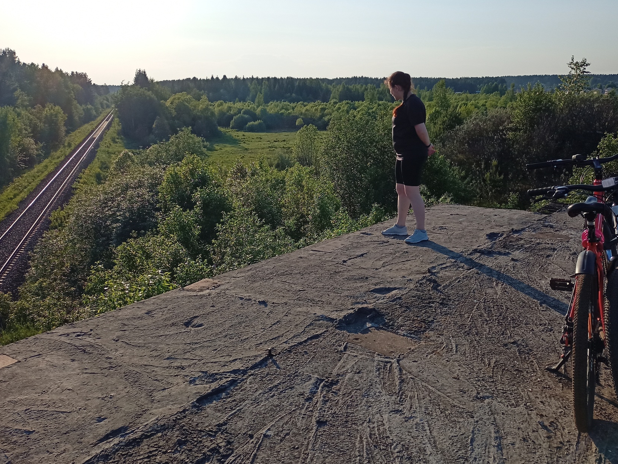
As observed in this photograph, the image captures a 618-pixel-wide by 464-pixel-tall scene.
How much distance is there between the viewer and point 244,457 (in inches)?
94.7

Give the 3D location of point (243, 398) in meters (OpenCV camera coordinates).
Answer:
(-0.35, 0.91, 2.84)

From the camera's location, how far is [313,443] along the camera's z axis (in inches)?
98.2

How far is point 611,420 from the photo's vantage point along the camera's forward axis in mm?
2634

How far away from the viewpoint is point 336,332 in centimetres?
363

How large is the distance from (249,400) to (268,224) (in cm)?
1988

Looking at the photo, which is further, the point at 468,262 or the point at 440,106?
the point at 440,106

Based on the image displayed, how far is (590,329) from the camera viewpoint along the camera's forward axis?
8.18 feet

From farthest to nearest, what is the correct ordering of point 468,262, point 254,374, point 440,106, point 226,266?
point 440,106 > point 226,266 > point 468,262 > point 254,374

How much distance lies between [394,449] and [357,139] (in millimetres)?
27033

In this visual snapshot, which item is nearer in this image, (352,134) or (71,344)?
(71,344)

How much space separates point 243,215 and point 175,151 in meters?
31.0

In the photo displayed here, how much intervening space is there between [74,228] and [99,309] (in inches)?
855

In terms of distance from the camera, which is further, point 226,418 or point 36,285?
point 36,285

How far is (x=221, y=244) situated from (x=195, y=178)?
13611 millimetres

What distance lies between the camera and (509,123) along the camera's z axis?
29129 mm

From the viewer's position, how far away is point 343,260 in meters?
5.20

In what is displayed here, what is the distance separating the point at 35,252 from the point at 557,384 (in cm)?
3123

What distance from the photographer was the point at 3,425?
2616 mm

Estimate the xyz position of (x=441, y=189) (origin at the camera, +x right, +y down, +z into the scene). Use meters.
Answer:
(6.57, -2.11, 24.83)

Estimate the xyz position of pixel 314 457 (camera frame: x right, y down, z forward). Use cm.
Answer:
(3, 105, 240)

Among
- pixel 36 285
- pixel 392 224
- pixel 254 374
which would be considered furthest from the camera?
pixel 36 285

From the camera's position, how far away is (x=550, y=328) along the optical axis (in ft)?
12.1
